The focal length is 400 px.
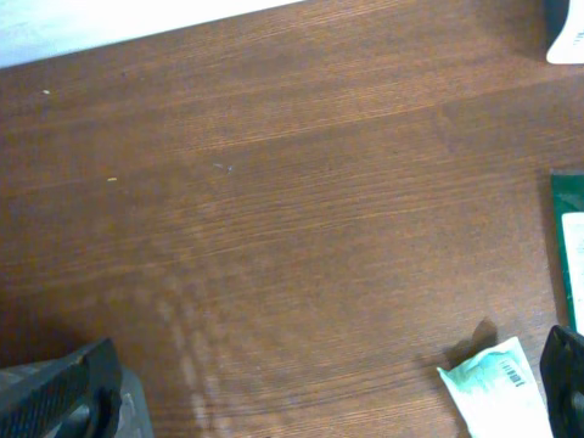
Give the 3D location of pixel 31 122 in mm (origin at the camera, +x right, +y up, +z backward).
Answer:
(-286, 106, -453)

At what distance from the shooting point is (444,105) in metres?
0.397

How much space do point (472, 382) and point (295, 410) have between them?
16.6cm

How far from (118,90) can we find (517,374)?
48.8 cm

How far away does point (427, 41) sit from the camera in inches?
16.05

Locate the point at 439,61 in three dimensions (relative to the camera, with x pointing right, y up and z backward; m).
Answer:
(0.156, 0.166, -0.403)

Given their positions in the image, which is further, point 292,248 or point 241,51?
point 241,51

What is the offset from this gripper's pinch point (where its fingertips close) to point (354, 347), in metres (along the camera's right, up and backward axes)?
(0.055, -0.090, -0.282)

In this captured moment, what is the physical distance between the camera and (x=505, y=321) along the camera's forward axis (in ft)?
1.189

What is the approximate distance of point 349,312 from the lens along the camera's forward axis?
0.382 meters

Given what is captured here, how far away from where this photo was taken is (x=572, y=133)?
37.6 centimetres

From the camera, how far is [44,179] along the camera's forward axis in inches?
17.38

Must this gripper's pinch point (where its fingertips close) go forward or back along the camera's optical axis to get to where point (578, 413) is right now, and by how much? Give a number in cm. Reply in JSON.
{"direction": "back", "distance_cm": 2.5}

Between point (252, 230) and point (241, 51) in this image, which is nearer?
point (252, 230)

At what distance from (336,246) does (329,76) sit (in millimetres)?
180

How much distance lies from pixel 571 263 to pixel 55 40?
1.924ft

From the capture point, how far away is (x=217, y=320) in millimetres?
398

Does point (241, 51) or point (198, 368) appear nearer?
point (198, 368)

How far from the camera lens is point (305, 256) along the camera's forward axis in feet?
1.295

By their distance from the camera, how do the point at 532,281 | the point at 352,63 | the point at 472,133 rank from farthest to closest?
the point at 352,63 → the point at 472,133 → the point at 532,281

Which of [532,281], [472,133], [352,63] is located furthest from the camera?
[352,63]

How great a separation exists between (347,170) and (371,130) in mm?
49

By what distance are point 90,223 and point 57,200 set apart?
4.6 centimetres

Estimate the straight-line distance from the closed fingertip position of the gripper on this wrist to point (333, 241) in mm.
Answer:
301

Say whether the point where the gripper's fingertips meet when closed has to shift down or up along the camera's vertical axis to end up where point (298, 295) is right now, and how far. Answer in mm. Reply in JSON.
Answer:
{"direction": "down", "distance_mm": 41}

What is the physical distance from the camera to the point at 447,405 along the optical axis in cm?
36.0

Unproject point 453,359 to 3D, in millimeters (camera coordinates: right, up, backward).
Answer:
(154, -134, -364)
